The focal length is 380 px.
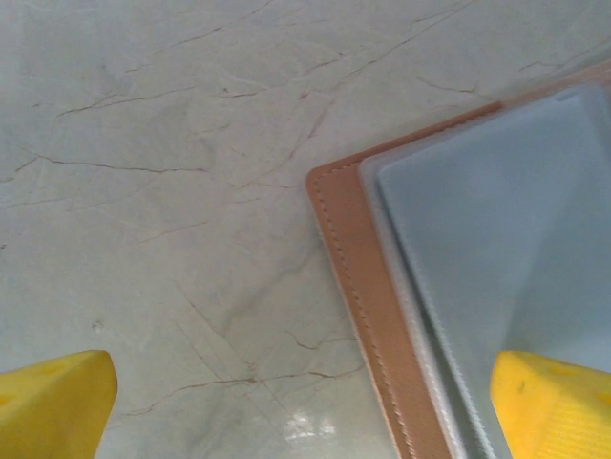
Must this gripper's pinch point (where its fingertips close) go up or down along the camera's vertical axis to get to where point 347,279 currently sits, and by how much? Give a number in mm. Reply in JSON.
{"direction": "up", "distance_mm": 20}

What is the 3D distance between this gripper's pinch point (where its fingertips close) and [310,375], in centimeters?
2.3

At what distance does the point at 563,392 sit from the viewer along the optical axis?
70 millimetres

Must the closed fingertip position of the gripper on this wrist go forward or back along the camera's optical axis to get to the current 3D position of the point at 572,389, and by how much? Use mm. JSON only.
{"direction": "back", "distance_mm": 23}

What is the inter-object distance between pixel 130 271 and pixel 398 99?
3.94 inches

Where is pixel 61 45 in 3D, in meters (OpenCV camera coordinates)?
(-0.081, -0.063, 0.125)

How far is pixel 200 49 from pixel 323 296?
87mm

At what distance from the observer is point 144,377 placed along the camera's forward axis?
121mm

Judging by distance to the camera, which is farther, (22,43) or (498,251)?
(22,43)

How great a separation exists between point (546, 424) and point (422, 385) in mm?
39

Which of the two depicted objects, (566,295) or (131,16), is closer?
(566,295)

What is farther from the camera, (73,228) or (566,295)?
(73,228)

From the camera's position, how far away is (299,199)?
0.12 m

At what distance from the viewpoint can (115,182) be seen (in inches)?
4.83

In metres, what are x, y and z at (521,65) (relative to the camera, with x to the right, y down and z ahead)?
(0.064, -0.048, 0.107)

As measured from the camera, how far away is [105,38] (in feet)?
0.41

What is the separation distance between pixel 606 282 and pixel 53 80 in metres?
0.18

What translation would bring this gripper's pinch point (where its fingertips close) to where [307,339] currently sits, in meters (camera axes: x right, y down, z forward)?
(0.002, -0.002, 0.022)

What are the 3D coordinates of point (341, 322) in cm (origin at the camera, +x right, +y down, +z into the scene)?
(1.2, 2.8, 11.3)

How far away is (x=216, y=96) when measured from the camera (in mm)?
118

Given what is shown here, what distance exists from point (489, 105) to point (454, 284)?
2.07 inches

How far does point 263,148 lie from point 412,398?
0.09m

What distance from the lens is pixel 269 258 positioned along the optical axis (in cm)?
11.6

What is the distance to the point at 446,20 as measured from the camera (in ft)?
0.36

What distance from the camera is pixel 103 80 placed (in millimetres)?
123
